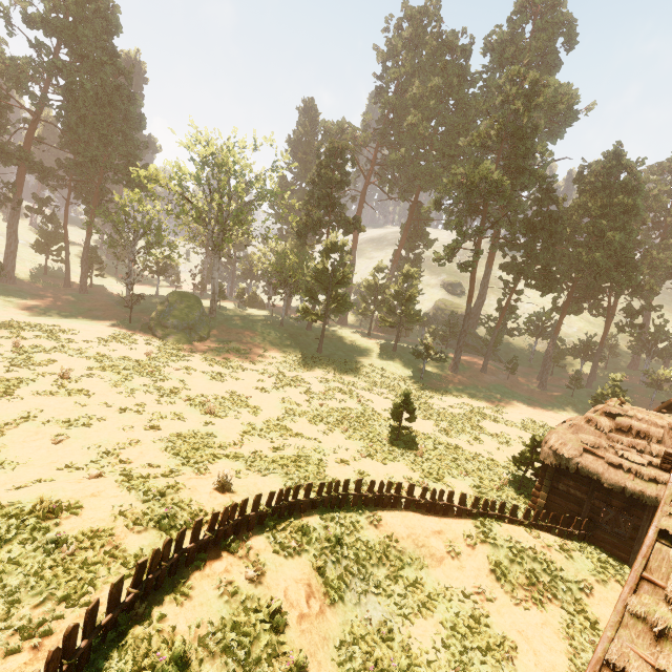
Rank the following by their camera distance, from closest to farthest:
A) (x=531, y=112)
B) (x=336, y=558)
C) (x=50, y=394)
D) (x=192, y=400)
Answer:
(x=336, y=558)
(x=50, y=394)
(x=192, y=400)
(x=531, y=112)

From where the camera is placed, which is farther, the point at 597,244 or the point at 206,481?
the point at 597,244

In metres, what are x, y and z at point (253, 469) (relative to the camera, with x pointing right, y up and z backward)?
(-3.72, -6.04, -15.16)

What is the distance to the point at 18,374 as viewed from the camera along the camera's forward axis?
19.6 m

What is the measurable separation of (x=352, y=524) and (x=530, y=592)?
7364 millimetres

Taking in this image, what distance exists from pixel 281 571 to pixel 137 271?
82028 mm

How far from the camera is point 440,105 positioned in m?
50.0

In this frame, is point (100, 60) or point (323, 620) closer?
point (323, 620)

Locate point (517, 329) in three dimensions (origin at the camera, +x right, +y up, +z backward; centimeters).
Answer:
(3164, 119, -5869)

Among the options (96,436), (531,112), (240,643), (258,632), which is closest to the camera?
(240,643)

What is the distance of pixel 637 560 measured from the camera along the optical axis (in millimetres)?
7824

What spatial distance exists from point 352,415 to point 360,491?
9.63m

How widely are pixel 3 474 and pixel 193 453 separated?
647 centimetres

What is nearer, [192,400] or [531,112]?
[192,400]

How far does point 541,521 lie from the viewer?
51.1 ft

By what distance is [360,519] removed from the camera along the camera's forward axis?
14.1 metres

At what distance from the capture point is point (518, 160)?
40688mm

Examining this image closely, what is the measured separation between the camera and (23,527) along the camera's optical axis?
338 inches

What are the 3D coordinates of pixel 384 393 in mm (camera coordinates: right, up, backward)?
(4750, -5567, -32688)

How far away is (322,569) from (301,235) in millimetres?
36557

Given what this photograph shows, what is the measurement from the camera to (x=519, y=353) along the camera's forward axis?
2459 inches

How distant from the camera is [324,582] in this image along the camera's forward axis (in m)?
11.1

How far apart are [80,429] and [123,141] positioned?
43.2 m
